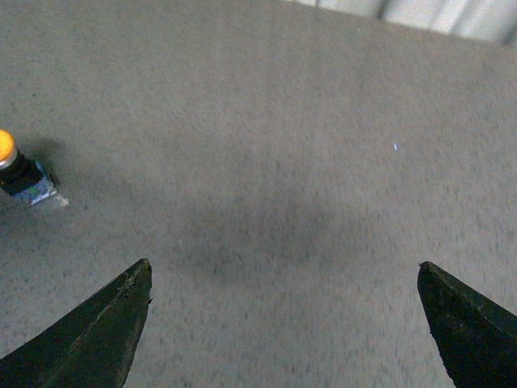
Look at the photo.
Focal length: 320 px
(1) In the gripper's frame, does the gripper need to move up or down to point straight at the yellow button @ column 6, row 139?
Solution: down
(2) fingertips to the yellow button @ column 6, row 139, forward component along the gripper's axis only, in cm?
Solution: 18 centimetres
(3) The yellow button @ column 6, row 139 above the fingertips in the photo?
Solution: yes
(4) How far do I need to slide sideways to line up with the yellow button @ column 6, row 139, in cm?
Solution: 22 centimetres left
